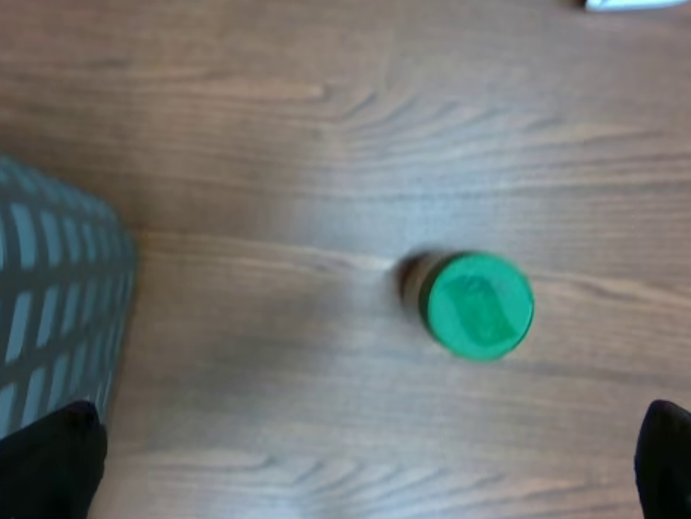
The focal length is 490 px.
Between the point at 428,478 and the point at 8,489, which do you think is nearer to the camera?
the point at 8,489

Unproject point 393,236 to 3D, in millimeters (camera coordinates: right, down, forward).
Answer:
(37, -17, 375)

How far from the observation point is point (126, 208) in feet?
1.187

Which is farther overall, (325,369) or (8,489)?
(325,369)

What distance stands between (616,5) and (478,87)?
12.0 cm

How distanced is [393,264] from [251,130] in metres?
0.146

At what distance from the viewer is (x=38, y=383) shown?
206 mm

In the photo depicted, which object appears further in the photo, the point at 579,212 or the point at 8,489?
the point at 579,212

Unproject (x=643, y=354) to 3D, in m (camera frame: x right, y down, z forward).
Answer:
(0.237, 0.076, 0.390)

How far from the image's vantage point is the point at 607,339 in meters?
0.388

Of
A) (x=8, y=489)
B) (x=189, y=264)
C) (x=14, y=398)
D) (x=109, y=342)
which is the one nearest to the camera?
(x=8, y=489)

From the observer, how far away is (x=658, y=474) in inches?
3.38

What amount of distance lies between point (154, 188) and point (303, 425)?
0.211 m

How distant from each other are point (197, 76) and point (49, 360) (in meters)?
0.234

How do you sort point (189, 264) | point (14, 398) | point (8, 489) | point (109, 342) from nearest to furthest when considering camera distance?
point (8, 489)
point (14, 398)
point (109, 342)
point (189, 264)

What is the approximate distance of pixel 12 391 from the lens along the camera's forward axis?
182 millimetres

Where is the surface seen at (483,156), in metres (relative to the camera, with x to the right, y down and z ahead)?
(0.105, -0.079, 0.377)

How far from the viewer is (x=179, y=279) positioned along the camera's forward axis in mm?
366

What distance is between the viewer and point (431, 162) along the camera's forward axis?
37.5 centimetres

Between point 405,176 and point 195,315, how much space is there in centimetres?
19.0

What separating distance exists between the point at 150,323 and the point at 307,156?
0.171 m

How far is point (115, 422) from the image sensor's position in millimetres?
368

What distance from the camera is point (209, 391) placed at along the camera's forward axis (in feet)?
1.217
